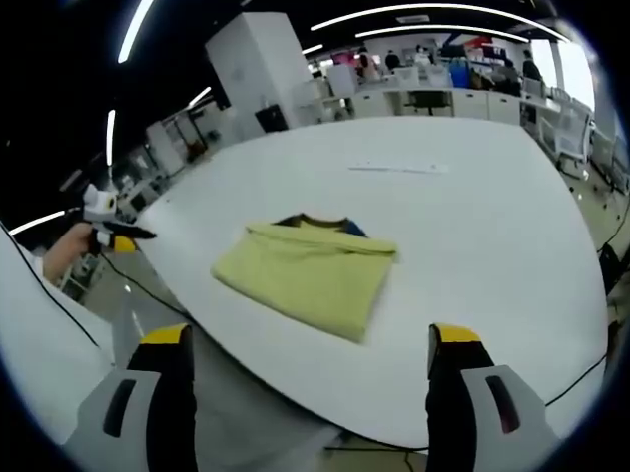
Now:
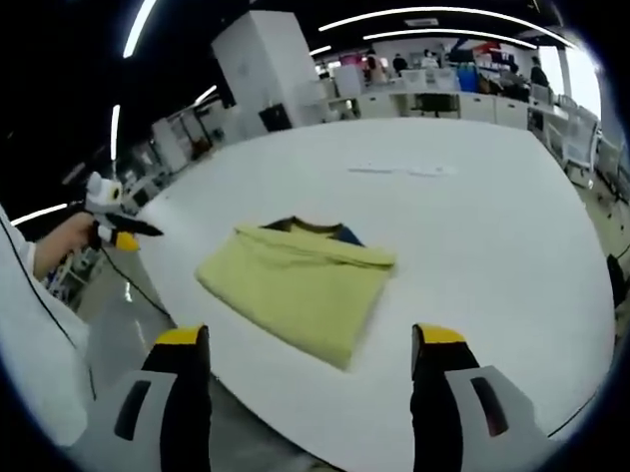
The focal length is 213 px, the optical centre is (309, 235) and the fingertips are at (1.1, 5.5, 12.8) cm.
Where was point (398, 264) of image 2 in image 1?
[400, 252]
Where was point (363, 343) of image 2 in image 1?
[374, 320]
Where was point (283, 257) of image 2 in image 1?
[295, 250]
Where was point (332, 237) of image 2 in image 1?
[340, 231]
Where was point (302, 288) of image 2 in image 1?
[315, 277]
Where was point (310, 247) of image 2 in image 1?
[320, 240]
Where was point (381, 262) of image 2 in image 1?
[385, 250]
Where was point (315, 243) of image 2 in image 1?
[324, 237]
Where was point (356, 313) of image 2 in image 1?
[366, 295]
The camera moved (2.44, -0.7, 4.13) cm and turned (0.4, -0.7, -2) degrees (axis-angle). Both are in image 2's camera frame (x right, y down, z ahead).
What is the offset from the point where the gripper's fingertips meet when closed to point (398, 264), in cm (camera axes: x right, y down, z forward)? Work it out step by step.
Match in image 1: (400, 252)
Lens distortion: small
With the camera's turn undone = (400, 252) rotated by (-0.4, 0.7, 2) degrees = (402, 257)
Disparity in y = 257 − 264 = -7 px, too small to triangulate
Depth ≈ 29.9 cm
Right of the camera ≈ 13.4 cm
Down from the camera ≈ 4.4 cm
From the fingertips = (right, down, depth) − fingertips = (13.4, 4.4, 29.9) − (1.1, 5.5, 12.8) = (12.3, -1.1, 17.1) cm
Between the fingers? no
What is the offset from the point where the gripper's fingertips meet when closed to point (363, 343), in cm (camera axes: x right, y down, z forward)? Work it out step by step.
Match in image 1: (374, 320)
Lens distortion: too large to triangulate
Depth ≈ 22.9 cm
Right of the camera ≈ 6.6 cm
Down from the camera ≈ 13.2 cm
From the fingertips = (right, down, depth) − fingertips = (6.6, 13.2, 22.9) − (1.1, 5.5, 12.8) = (5.5, 7.7, 10.1) cm
Between the fingers? no
